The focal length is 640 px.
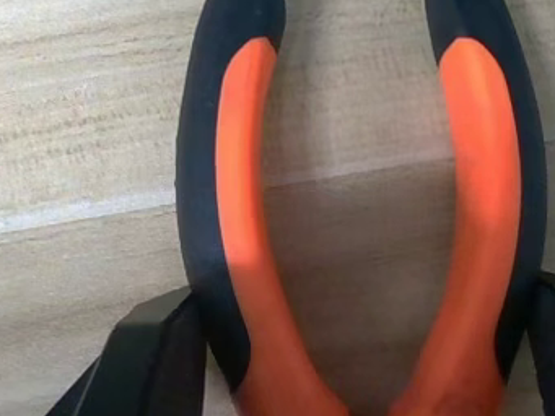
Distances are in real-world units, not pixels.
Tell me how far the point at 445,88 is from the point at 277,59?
0.030 metres

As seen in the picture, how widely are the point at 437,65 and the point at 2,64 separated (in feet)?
0.255

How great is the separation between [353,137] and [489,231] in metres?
0.031

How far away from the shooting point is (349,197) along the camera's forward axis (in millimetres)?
110

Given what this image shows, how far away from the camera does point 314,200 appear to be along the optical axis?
0.110 m

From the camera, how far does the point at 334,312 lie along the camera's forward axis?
106 mm

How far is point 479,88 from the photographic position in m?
0.098

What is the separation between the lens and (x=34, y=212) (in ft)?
0.367

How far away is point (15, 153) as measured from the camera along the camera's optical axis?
11.4cm

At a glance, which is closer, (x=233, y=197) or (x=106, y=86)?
(x=233, y=197)

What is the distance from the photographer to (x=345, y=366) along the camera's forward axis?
0.105 m

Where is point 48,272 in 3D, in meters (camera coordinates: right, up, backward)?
(-0.039, -0.011, -0.110)

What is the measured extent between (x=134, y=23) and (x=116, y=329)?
0.205 ft

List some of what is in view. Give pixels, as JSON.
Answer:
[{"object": "orange-and-black needle-nose pliers", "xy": [471, 268]}]

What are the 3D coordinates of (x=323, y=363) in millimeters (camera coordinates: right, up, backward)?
(8, -26, -106)

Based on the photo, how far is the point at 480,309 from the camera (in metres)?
0.090

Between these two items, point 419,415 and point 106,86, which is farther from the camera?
point 106,86
